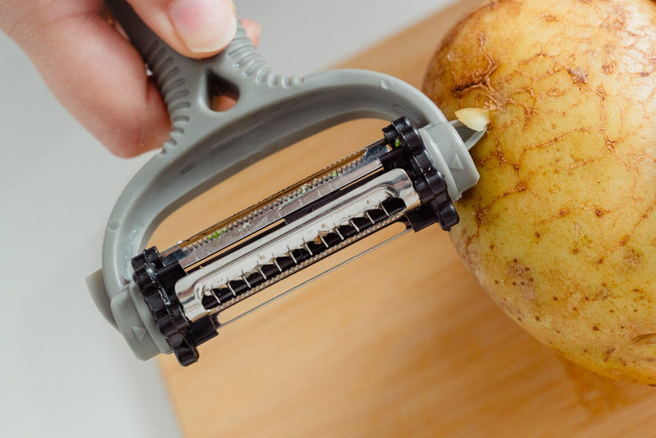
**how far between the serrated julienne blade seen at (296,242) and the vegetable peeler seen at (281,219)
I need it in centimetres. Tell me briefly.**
Close to 0.7 centimeters.

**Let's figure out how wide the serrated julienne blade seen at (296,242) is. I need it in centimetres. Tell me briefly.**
1.1 centimeters or so.

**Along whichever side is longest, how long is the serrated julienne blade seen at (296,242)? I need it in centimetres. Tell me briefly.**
Roughly 5.5 centimeters at its longest.

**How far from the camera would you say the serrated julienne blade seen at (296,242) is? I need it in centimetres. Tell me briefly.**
Around 24.3 centimeters.

